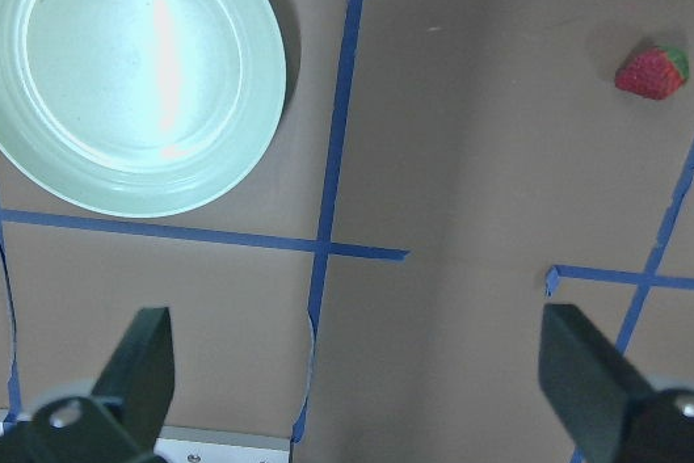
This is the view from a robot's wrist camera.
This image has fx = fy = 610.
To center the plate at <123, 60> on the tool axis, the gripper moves 13 cm to the left and 6 cm up.
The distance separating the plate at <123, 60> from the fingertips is 28 cm.
